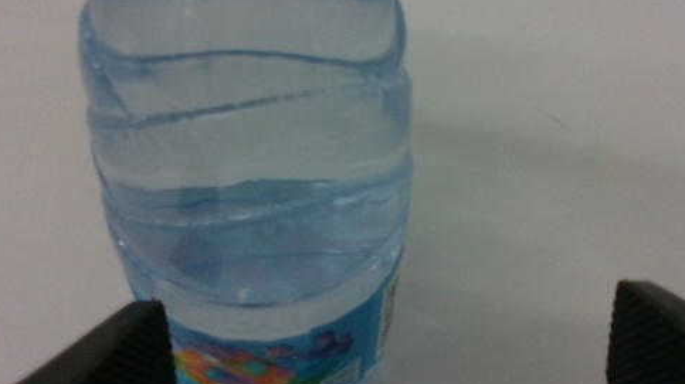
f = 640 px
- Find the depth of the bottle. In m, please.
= 0.240
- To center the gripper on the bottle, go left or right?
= left
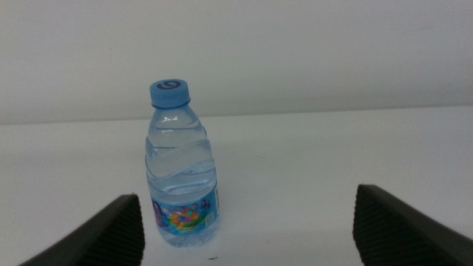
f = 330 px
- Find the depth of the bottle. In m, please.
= 0.289
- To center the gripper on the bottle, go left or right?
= left
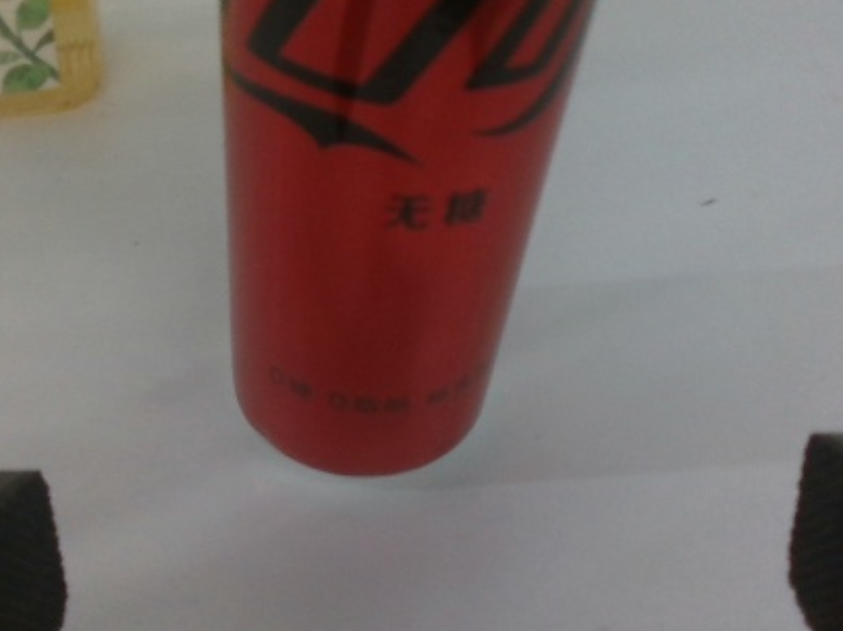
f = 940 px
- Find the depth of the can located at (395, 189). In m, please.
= 0.139
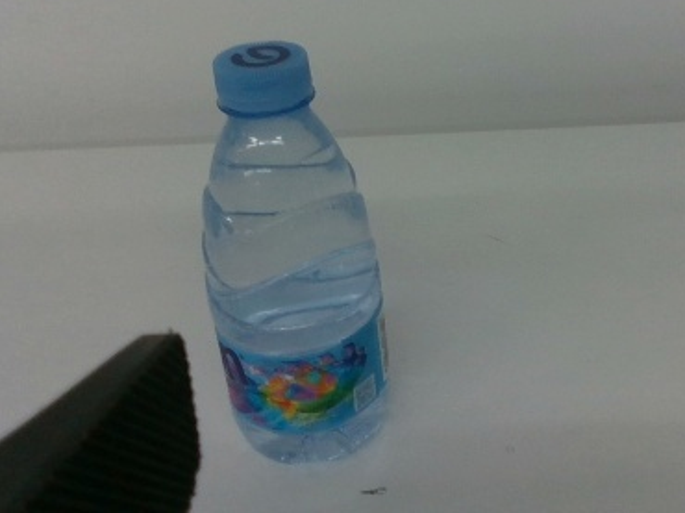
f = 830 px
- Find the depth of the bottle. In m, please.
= 0.289
